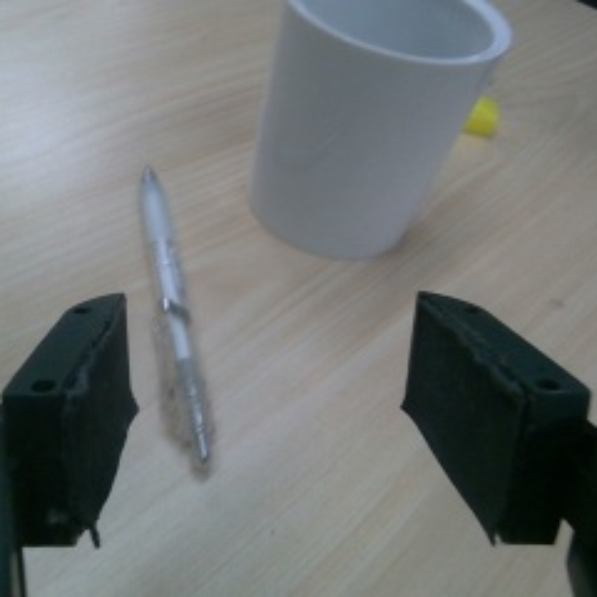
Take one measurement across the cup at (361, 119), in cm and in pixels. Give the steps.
Real size ≈ 7.8 cm
Edge pixels: (267, 100), (455, 139)
Size in the image = √((455 − 267)² + (139 − 100)²) = 192 px
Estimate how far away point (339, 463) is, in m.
0.187
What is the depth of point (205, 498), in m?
0.174
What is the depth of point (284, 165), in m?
0.234
